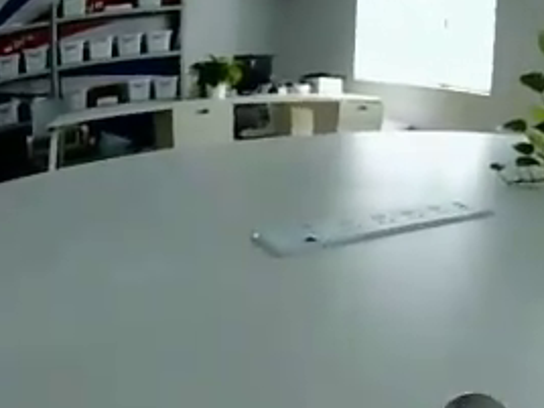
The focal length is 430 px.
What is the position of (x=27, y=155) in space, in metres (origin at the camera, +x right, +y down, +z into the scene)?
(-2.634, -0.658, 4.118)

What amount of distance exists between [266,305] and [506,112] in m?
2.920

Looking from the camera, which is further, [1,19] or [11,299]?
[1,19]

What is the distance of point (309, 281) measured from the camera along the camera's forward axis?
12.04 inches

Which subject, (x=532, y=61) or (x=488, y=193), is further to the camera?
(x=532, y=61)

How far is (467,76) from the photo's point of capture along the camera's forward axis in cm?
299.9

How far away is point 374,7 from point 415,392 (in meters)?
4.328

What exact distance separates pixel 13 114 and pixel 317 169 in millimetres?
5040

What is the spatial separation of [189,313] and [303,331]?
0.076 metres

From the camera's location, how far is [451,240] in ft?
1.261

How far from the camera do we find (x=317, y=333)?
0.790ft

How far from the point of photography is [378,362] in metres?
0.213

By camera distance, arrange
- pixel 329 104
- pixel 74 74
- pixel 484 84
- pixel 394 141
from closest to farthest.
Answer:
pixel 394 141 → pixel 484 84 → pixel 329 104 → pixel 74 74

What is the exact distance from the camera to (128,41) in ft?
15.433

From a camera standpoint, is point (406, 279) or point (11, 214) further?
point (11, 214)

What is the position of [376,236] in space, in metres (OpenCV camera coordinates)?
(0.097, 0.029, 0.391)

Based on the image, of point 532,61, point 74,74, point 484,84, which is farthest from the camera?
point 74,74

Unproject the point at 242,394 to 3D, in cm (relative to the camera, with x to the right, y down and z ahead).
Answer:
(-1.5, 9.1, 19.3)

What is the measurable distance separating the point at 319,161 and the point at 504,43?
2.581 m

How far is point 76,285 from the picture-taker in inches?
12.22

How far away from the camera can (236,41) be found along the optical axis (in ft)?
17.233

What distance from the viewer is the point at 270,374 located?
206 millimetres

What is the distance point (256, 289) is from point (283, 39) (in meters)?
5.657
